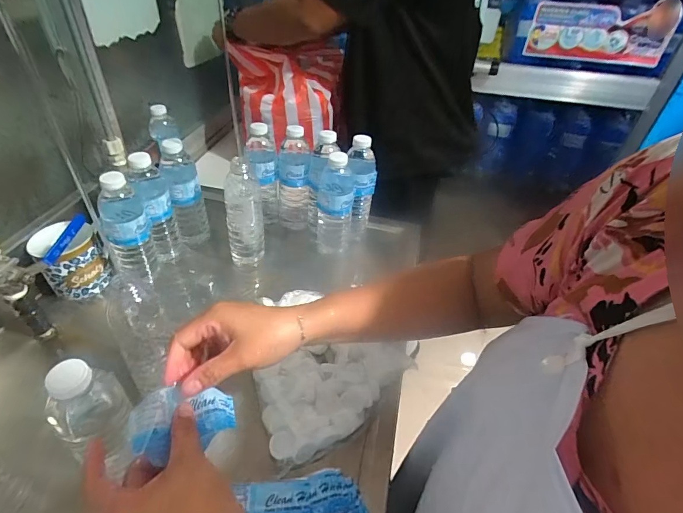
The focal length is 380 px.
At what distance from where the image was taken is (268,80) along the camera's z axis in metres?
0.90

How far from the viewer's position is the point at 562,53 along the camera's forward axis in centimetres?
127.9

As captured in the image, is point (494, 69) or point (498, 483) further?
point (494, 69)

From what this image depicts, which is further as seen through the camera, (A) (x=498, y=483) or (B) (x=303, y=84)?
(B) (x=303, y=84)

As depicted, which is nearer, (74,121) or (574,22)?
(74,121)

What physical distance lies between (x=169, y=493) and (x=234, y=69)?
0.93 metres

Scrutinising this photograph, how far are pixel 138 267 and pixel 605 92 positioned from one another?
1594mm

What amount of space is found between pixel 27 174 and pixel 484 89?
1.34m

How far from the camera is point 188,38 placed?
1.00 meters

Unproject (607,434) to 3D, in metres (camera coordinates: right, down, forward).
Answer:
(0.139, 0.093, 0.209)

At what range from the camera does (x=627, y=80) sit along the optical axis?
135.9 centimetres

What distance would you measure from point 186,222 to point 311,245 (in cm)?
23.8

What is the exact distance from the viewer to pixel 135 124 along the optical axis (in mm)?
796

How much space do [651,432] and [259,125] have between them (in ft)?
2.13

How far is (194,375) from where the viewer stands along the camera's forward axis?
31.5cm

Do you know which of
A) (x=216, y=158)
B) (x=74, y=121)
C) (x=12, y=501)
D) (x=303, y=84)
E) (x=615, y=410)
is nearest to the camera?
(x=615, y=410)

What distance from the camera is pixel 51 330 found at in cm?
57.1

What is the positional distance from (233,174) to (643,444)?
557 millimetres

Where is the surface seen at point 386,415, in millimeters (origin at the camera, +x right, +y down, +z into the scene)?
(60, 214, 524)

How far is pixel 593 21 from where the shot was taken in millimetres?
1200

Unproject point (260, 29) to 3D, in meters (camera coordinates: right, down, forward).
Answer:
(-0.175, -0.487, 0.810)

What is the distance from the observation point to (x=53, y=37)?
0.64 meters

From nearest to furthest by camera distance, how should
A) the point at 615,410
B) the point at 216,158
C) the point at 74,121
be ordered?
the point at 615,410 < the point at 74,121 < the point at 216,158
